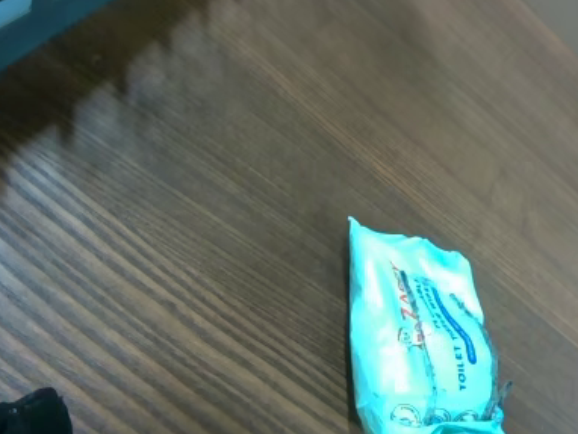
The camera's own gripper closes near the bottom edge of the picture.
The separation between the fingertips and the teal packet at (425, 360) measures 118 millimeters.
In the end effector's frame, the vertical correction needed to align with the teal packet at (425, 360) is 64 millimeters down.
